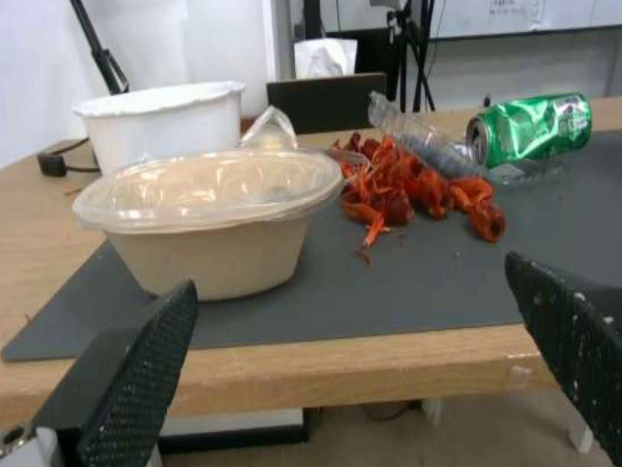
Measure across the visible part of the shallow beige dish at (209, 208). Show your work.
Physical size ≈ 13.1 cm
Endpoints: (202, 155), (222, 298)
Size in pixels = √((222 − 202)² + (298 − 155)²) = 144 px
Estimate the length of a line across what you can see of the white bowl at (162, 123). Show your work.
Physical size ≈ 18.9 cm
Endpoints: (90, 138), (240, 107)
Size in pixels = √((240 − 90)² + (138 − 107)²) = 153 px
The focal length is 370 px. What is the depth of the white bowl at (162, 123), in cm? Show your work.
Distance = focal length × physical size / size in pixels = 370 × 18.9 / 153 = 45.7 cm
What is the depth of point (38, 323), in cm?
29.2
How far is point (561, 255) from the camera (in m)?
0.32
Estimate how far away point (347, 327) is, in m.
0.26
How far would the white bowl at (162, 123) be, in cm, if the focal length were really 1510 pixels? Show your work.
Distance = focal length × physical size / size in pixels = 1510 × 18.9 / 153 = 186.5 cm
